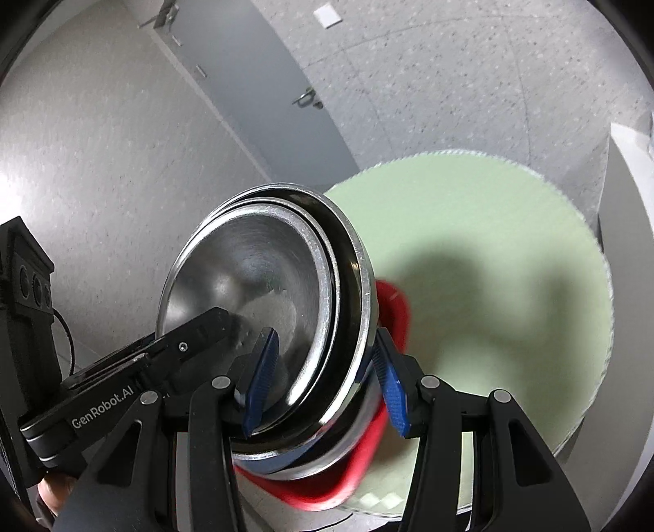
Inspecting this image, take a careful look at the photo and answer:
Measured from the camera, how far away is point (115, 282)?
1.27 metres

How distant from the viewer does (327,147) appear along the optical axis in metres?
1.31

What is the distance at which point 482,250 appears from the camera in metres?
0.27

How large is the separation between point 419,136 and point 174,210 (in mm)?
1513

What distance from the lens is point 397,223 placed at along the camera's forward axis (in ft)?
1.24

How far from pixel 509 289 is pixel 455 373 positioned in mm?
111

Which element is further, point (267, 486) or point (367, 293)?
point (267, 486)

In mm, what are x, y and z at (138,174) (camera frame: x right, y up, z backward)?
(-1176, 619, -1234)

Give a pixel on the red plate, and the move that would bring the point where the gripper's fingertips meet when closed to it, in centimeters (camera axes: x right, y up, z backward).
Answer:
(392,310), offset (5.9, 0.2, -8.1)

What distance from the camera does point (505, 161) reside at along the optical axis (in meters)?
0.33

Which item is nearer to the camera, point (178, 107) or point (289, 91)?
point (289, 91)

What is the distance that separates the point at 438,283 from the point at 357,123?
957 mm

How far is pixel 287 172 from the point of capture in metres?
1.76

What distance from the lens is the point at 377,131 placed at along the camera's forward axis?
3.133 ft

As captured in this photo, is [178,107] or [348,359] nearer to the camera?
[348,359]

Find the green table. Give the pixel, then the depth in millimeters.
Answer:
(491, 253), 260 millimeters

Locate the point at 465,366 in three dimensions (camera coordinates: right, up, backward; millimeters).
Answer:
(141, -94, -208)

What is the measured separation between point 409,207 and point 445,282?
158 mm

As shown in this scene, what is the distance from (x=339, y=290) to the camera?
0.10 m
